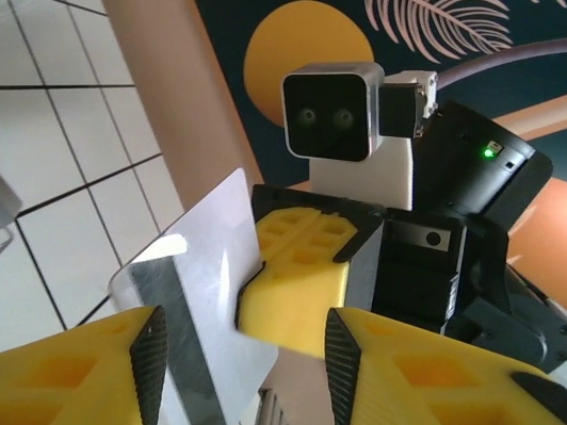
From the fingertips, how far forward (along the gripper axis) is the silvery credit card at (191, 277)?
Roughly 2.0 cm
